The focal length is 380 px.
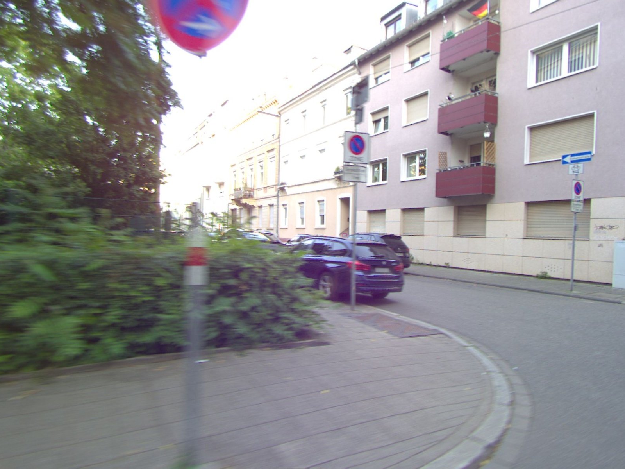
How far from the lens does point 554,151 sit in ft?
46.8

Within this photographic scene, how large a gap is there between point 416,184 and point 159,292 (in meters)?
17.1

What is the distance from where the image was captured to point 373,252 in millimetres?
8655

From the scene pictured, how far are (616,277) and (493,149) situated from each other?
6338 millimetres

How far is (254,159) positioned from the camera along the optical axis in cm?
3727

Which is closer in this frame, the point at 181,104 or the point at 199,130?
the point at 181,104

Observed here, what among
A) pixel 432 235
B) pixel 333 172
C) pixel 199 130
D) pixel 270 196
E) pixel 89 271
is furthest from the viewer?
pixel 270 196

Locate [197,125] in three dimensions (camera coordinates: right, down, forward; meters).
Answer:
(-0.63, -0.57, 2.07)

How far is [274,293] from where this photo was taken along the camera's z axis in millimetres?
5002

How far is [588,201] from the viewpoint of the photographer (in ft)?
43.1

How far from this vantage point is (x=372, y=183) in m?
22.3

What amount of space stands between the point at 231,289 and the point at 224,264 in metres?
0.32

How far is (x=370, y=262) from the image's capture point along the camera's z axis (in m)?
8.37

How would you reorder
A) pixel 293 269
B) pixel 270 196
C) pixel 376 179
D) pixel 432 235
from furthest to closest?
pixel 270 196, pixel 376 179, pixel 432 235, pixel 293 269

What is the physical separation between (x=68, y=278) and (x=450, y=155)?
1721cm

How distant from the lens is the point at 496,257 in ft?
52.0

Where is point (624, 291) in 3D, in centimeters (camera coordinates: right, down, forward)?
(886, 156, 1121)

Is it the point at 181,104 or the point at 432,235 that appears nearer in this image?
the point at 181,104

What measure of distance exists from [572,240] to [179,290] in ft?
45.8

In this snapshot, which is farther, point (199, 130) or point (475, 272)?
point (475, 272)

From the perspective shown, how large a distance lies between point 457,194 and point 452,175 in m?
1.24

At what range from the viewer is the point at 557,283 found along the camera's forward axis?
500 inches

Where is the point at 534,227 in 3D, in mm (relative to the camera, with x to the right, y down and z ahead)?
(8385, -257, 14815)
